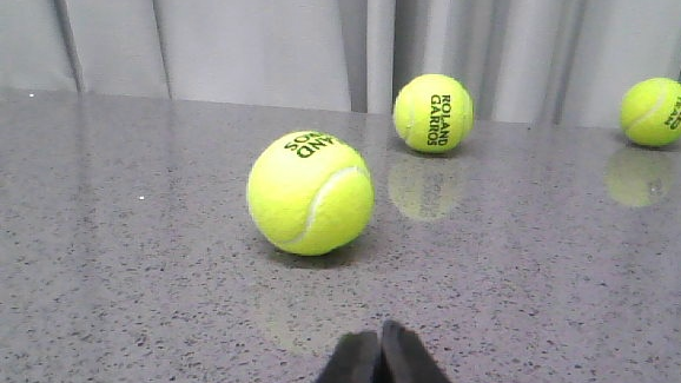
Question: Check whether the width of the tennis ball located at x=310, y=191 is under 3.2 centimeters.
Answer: No

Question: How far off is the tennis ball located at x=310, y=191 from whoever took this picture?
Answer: Approximately 28.6 centimeters

